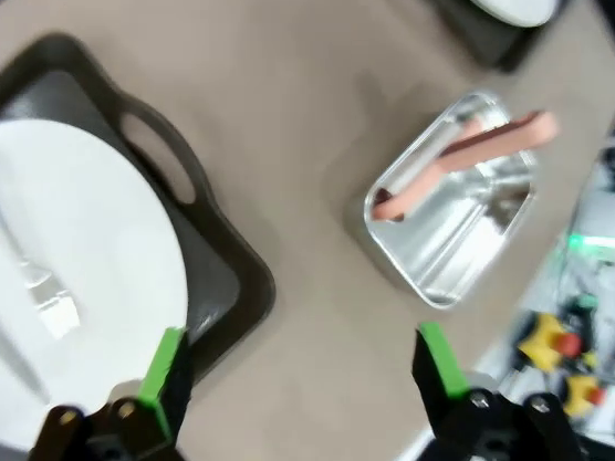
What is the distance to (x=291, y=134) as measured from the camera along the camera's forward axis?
13.10 inches

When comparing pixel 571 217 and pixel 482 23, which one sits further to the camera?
pixel 571 217

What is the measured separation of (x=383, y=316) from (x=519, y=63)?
0.352 metres

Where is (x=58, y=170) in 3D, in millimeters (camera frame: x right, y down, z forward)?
(-180, -43, 250)

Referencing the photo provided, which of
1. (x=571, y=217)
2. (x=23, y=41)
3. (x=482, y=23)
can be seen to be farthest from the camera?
(x=571, y=217)

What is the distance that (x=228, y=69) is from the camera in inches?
12.36

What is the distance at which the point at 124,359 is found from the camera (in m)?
0.269

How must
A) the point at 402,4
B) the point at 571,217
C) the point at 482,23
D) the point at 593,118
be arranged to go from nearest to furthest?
1. the point at 402,4
2. the point at 482,23
3. the point at 593,118
4. the point at 571,217

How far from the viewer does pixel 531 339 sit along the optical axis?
1.930 ft

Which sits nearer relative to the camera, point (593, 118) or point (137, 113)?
point (137, 113)

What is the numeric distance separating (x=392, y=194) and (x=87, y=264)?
239 mm

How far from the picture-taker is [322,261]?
342mm

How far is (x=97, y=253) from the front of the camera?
0.264m

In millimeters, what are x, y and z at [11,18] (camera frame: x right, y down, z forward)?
(-258, -186, 247)

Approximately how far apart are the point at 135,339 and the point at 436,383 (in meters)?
0.235

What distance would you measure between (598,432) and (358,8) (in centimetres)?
105.1

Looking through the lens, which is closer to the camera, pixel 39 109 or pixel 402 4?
pixel 39 109

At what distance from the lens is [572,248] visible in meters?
0.675

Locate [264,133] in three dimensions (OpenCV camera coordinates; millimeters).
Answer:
(-35, -81, 325)

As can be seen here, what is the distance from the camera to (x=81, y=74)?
10.28 inches

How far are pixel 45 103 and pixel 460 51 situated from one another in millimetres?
418

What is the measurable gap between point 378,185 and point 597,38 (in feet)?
1.991

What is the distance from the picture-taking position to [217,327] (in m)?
0.303
